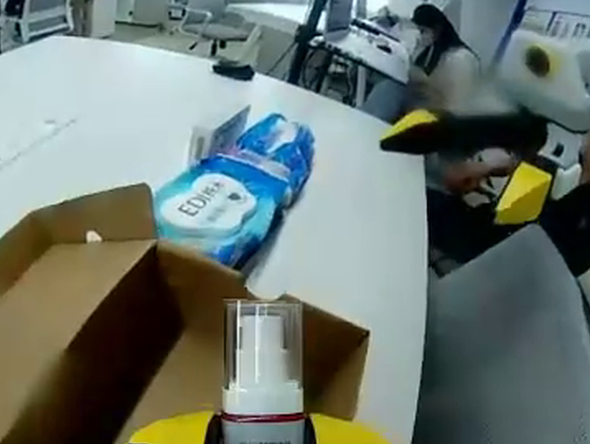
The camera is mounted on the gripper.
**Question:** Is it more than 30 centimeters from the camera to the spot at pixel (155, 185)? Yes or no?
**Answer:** Yes.

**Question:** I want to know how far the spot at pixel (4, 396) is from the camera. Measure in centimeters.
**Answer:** 11.6

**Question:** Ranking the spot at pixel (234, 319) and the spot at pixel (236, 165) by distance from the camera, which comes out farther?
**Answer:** spot at pixel (236, 165)

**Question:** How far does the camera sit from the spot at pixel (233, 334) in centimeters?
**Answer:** 11.5

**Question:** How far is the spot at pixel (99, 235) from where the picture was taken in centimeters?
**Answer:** 24.1

